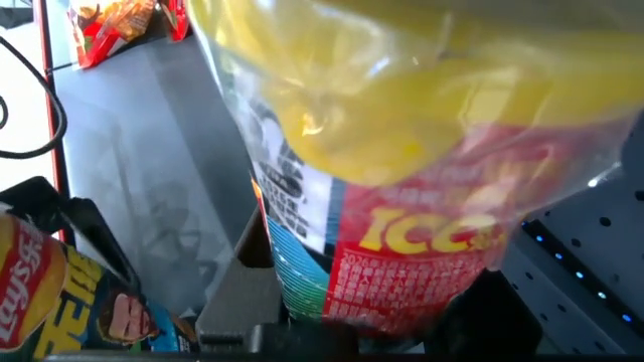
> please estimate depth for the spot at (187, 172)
Roughly 0.338 meters.
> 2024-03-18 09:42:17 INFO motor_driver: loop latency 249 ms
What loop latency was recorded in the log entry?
249 ms
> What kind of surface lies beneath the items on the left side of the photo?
It is a smooth grey surface.
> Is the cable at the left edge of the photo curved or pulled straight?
The cable is curved.
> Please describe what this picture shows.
A close-up view shows a shiny yellow and red package in front of the camera, with other colourful snack packages to the left and a dark perforated panel to the right.
